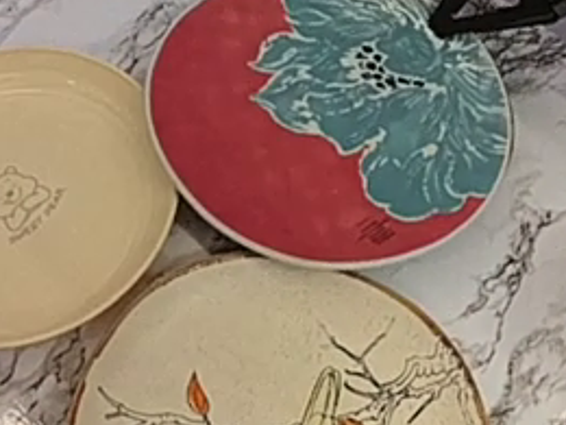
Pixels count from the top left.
In this picture, how far from the camera is the surface at (536, 55) (centimetres)? Reply in plain English.
=> About 52.6cm from the camera.
Depth check: which is nearer the camera, the surface at (242, 271) or the surface at (133, 64)? Reply in plain English.
=> The surface at (242, 271) is nearer the lens.
Find the distance between the surface at (199, 153) and the camera. [centimetres] Reply in plain English.
=> Close to 39.3cm.
I'm trying to tell which is farther from the camera, the surface at (556, 35) or the surface at (362, 256). Reply in plain English.
=> The more distant is the surface at (556, 35).
